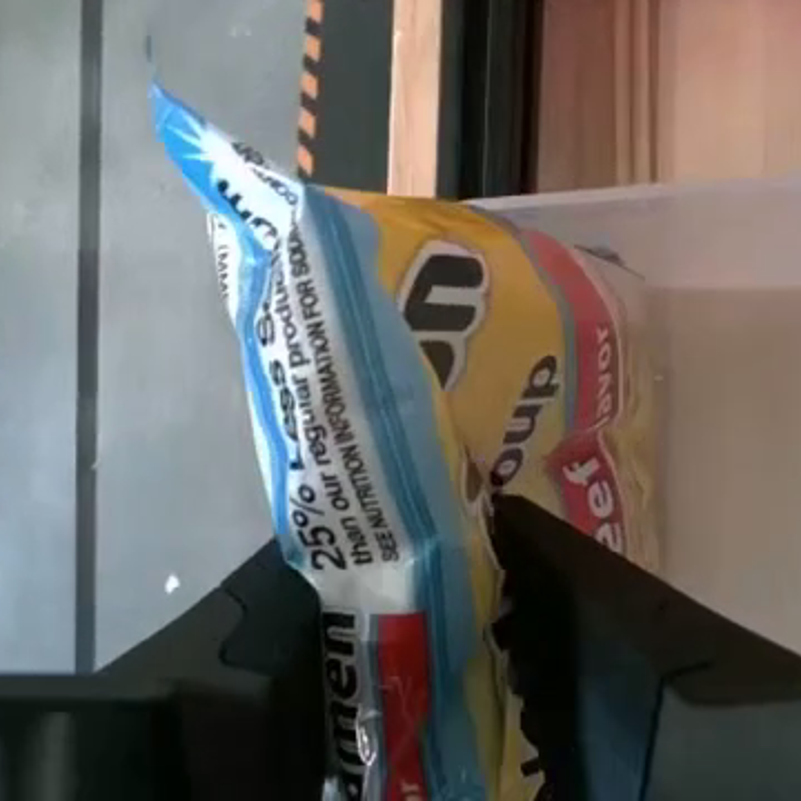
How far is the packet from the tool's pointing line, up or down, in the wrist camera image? 28 mm up
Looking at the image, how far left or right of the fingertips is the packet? 8 mm left
